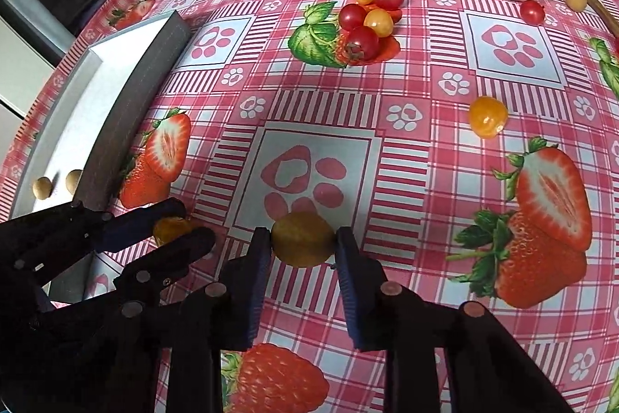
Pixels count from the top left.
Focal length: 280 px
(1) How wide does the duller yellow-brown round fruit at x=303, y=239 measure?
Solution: approximately 2.6 cm
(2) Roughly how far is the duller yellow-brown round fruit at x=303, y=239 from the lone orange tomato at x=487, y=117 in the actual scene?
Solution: approximately 10.5 cm
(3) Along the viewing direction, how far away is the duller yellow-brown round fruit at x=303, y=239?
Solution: approximately 11.1 cm
